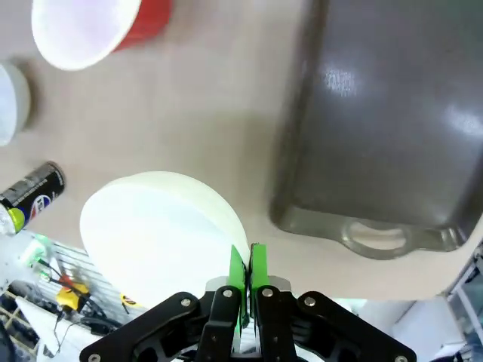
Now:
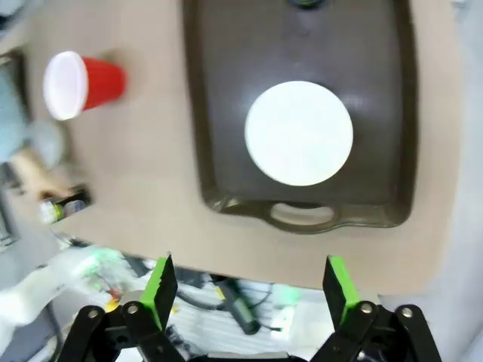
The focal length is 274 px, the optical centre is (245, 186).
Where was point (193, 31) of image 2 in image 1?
out of view
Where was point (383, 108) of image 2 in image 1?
[477, 145]
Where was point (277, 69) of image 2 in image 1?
[408, 73]
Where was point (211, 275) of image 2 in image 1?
hidden
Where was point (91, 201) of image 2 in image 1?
[60, 188]
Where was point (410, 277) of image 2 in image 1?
[435, 286]
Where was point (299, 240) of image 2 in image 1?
[359, 256]
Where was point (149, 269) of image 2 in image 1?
hidden
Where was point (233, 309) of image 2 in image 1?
hidden
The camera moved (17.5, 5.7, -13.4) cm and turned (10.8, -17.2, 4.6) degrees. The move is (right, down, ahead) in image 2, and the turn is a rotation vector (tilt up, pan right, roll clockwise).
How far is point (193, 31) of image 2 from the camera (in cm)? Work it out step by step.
In image 1: out of view, so can't triangulate
Estimated depth: about 32.0 cm
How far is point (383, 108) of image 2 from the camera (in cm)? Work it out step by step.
In image 1: (477, 145)
Lens distortion: too large to triangulate
Estimated depth: about 29.2 cm
